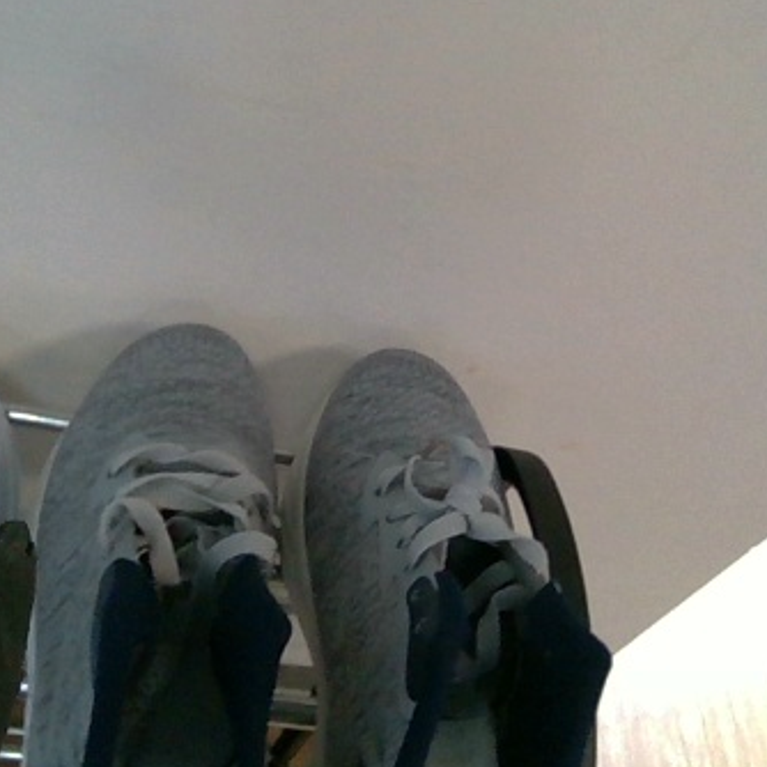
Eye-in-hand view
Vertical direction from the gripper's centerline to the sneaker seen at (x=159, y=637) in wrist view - Down.
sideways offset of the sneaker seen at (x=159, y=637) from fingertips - Left by 57 mm.
